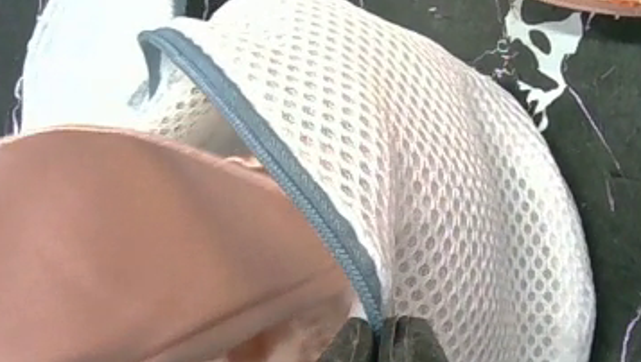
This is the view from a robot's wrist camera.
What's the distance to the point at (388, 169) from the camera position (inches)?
6.3 inches

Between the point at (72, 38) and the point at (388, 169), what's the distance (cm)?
24.1 centimetres

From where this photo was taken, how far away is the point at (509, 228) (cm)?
20.5 centimetres

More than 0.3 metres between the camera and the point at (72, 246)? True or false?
false

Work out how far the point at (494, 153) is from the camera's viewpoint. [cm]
20.9 centimetres

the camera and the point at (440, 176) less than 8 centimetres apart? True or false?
false

